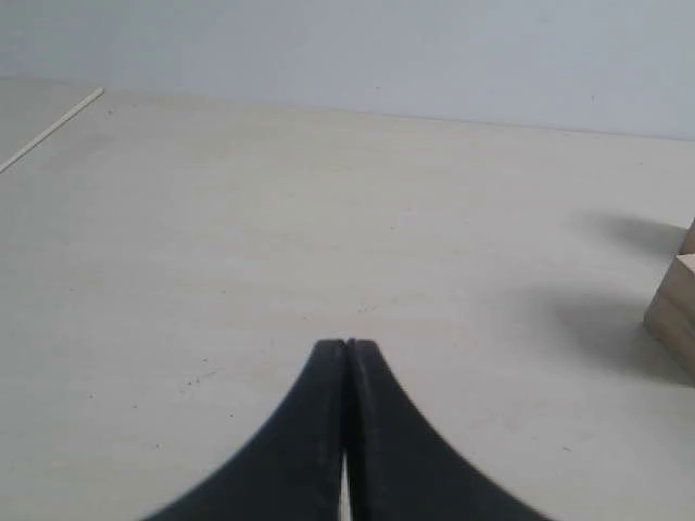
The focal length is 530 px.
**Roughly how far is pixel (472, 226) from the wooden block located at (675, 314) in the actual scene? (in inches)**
6.8 in.

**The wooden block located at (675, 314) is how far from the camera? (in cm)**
33.8 cm.

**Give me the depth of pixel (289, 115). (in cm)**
65.5 cm.

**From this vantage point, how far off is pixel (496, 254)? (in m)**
0.435 m.

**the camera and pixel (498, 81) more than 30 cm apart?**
Yes.

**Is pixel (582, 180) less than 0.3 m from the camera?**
No.

